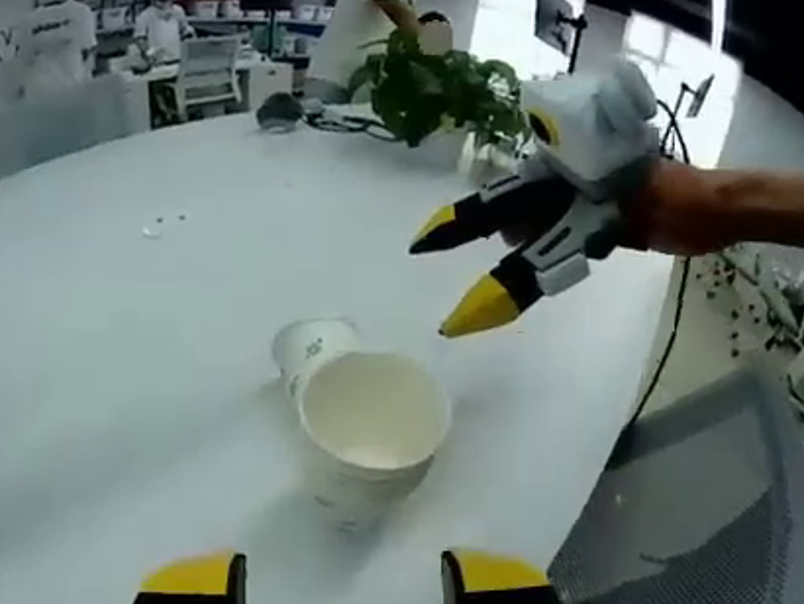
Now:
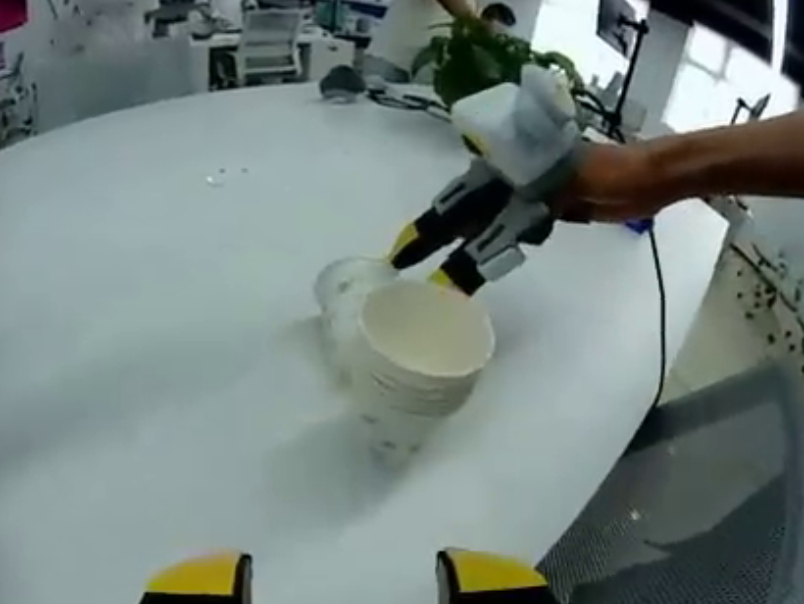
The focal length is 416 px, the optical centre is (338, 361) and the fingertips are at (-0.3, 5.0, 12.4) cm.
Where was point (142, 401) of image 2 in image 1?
[105, 484]
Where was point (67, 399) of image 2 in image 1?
[29, 487]
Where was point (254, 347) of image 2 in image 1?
[217, 415]
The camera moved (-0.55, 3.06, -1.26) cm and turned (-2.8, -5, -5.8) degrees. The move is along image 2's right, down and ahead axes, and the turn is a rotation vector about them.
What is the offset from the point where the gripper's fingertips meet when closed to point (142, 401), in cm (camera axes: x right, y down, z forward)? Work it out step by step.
Same point in image 1: (105, 484)
Lens distortion: too large to triangulate
Depth ≈ 29.1 cm
Right of the camera ≈ -14.9 cm
Down from the camera ≈ 3.0 cm
Offset = (right, down, depth) − fingertips = (-14.9, 3.0, 29.1) − (-0.3, 5.0, 12.4) = (-14.6, -2.0, 16.7) cm
If I closed now, would that point be between the fingertips? no
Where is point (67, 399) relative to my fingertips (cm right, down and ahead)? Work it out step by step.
Same point in image 1: (29, 487)
Lens distortion: too large to triangulate
Depth ≈ 28.2 cm
Right of the camera ≈ -21.8 cm
Down from the camera ≈ 3.0 cm
Offset = (right, down, depth) − fingertips = (-21.8, 3.0, 28.2) − (-0.3, 5.0, 12.4) = (-21.5, -2.0, 15.8) cm
If I closed now, would that point be between the fingertips? no
